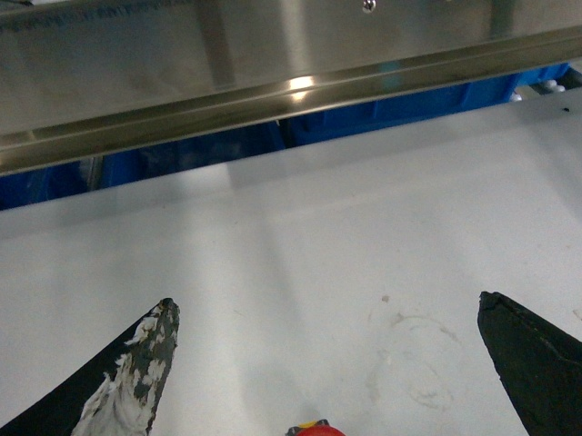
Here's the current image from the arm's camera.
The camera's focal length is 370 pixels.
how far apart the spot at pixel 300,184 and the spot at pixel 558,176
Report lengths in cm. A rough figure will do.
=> 25 centimetres
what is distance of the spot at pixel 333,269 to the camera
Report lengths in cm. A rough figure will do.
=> 30 centimetres
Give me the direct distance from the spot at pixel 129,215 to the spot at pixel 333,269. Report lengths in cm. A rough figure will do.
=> 19 centimetres
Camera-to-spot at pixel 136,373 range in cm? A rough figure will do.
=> 8 centimetres
